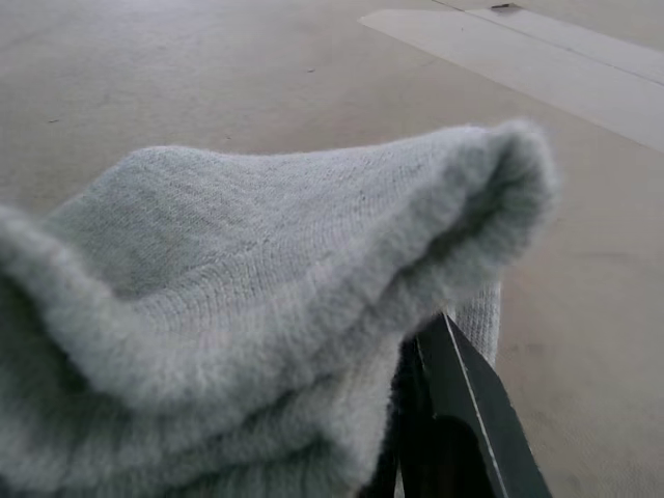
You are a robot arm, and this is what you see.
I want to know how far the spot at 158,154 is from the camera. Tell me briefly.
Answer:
The spot at 158,154 appears at a camera distance of 4 inches.
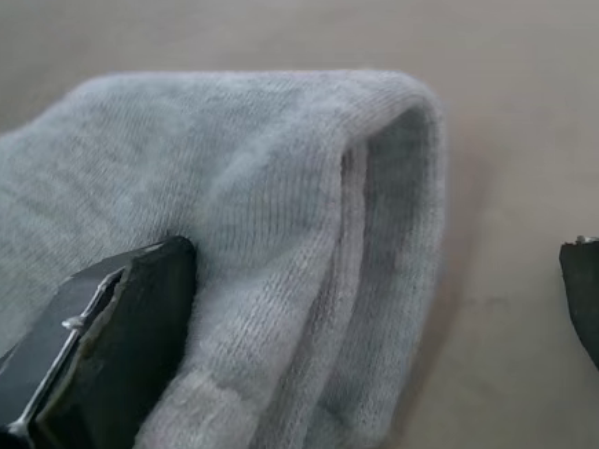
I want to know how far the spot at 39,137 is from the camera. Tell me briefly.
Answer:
The spot at 39,137 appears at a camera distance of 5 inches.
